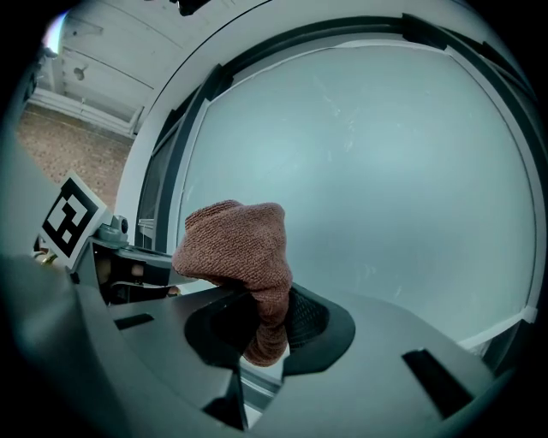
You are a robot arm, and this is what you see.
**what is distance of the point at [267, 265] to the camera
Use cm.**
7.4 centimeters

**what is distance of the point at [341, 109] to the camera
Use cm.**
28.7 centimeters

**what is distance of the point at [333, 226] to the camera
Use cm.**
27.3 centimeters

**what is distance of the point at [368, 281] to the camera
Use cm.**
22.0 centimeters

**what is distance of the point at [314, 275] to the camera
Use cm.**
27.7 centimeters

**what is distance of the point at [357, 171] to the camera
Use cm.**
25.9 centimeters

